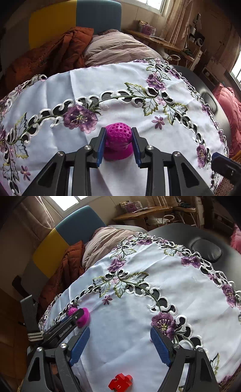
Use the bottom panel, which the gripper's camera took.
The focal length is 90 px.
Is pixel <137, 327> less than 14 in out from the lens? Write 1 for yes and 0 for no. 1
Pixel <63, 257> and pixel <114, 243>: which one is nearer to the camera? Pixel <114, 243>.
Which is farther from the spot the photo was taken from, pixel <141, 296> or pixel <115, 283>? It's pixel <115, 283>.
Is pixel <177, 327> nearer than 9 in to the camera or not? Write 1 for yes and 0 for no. 1
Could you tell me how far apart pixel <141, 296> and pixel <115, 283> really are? Approximately 3.4 in.
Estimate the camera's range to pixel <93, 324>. Looks like 8.7 in.
